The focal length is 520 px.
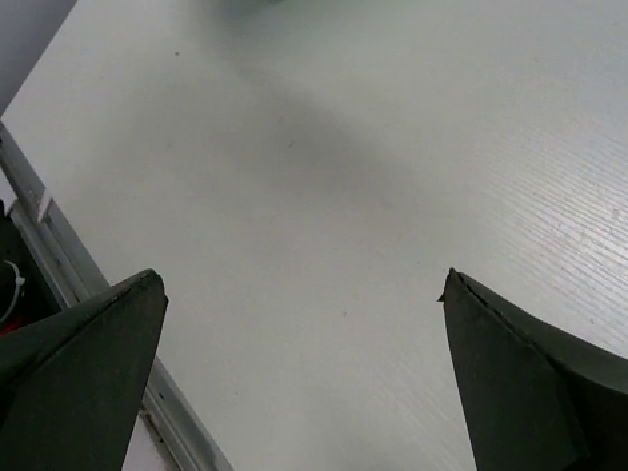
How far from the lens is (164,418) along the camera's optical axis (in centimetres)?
40.5

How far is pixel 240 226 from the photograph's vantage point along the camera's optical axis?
16.52 inches

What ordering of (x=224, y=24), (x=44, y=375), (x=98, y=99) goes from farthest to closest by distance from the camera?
1. (x=98, y=99)
2. (x=224, y=24)
3. (x=44, y=375)

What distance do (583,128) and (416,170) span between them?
0.340 ft

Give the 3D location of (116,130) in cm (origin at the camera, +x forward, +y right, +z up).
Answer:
(54.8, -20.7, 11.1)

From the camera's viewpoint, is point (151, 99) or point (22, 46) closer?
point (151, 99)

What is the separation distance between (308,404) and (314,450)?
0.092 feet

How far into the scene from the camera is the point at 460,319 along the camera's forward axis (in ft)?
0.43

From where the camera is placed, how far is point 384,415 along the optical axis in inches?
12.47

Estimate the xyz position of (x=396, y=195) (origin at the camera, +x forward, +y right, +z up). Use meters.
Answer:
(0.353, 0.056, 0.027)

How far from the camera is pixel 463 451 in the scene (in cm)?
28.8

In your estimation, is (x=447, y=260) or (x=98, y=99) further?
(x=98, y=99)

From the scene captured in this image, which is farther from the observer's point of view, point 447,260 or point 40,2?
point 40,2

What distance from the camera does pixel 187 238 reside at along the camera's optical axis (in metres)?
0.45

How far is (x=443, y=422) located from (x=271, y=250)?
174 millimetres

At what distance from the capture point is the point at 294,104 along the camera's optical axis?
1.393 feet

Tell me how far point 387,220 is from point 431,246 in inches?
1.46

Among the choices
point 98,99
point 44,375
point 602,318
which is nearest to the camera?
point 44,375

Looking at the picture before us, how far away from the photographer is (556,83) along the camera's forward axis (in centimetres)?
31.5

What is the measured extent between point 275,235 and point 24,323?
30.5 centimetres

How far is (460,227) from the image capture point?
32.3cm

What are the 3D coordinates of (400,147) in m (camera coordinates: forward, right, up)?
(0.361, 0.060, 0.061)

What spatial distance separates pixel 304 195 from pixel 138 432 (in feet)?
0.74
